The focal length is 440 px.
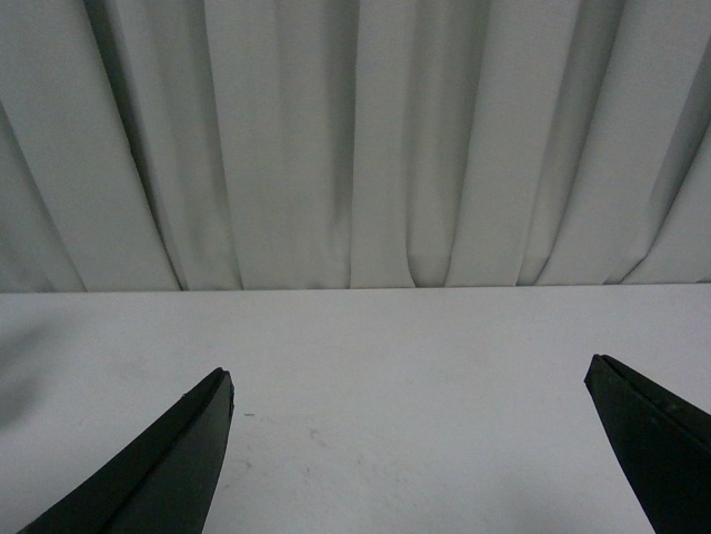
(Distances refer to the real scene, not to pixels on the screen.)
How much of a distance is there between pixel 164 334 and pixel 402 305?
297 millimetres

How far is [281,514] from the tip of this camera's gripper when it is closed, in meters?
0.298

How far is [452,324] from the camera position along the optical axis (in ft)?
1.784

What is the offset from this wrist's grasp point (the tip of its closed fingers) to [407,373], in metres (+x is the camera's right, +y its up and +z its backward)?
(0.047, -0.086, -0.374)

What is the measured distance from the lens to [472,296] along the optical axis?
594 millimetres

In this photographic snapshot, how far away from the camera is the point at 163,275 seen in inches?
23.39

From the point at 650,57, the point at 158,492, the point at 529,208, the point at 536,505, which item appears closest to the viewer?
the point at 158,492

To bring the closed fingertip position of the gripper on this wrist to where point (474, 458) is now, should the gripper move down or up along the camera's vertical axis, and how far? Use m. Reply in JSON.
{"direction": "down", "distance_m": 0.139}

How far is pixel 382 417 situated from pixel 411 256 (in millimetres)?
229

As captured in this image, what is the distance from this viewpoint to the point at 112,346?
1.691 ft

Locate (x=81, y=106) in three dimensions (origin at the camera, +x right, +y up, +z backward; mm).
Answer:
(-282, 171, -450)

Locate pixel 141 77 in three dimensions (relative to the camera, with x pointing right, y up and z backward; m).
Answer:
(-0.215, 0.195, -0.439)

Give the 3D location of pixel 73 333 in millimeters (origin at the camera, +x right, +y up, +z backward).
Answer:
(-345, -74, -537)

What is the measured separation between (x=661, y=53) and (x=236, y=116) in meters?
0.417

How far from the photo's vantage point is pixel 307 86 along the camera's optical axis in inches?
17.67

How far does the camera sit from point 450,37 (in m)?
0.437

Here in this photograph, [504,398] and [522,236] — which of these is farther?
[522,236]

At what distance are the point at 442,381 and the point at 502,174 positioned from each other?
23.6 centimetres

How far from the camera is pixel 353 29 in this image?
435 millimetres

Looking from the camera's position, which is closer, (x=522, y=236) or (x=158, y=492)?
(x=158, y=492)

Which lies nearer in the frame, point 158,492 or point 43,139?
point 158,492

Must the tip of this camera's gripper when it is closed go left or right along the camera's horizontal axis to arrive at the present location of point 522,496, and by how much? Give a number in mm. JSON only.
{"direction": "right", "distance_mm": 125}

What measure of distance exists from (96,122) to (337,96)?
0.837 ft

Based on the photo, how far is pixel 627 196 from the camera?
50.1 cm

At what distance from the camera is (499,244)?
1.815 feet

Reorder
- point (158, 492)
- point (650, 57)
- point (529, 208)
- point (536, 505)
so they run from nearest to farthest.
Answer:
point (158, 492) → point (536, 505) → point (650, 57) → point (529, 208)

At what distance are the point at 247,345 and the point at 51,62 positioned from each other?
13.63 inches
